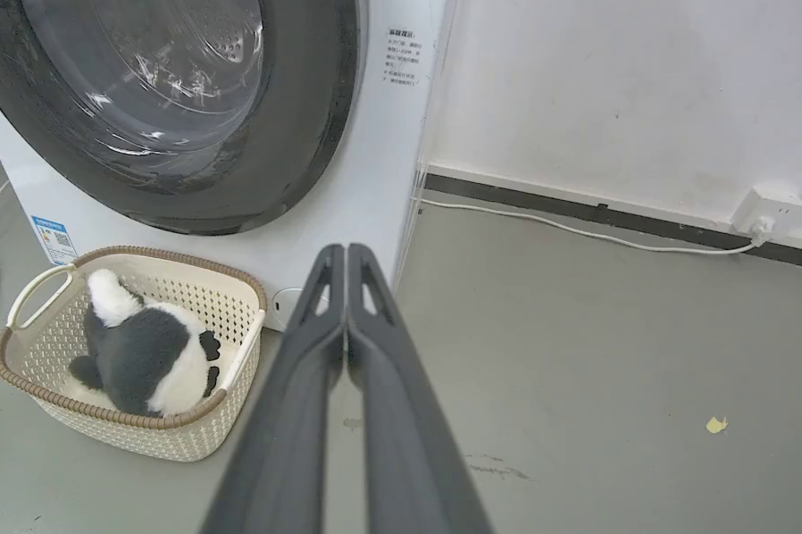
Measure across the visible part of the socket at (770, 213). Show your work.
Real size ≈ 11.4 cm
Opposite edges: (741, 205), (800, 222)
Size in the image = √((800 - 741)² + (222 - 205)²) = 61 px
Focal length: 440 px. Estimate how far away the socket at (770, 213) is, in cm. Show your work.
Depth = focal length × real size / size in the image = 440 × 11.4 / 61 = 82.2 cm
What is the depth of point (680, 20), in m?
0.731
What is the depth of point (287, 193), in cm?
46.3
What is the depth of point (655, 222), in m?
0.946
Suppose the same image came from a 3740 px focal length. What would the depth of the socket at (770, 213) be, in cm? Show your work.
Depth = focal length × real size / size in the image = 3740 × 11.4 / 61 = 699.0 cm
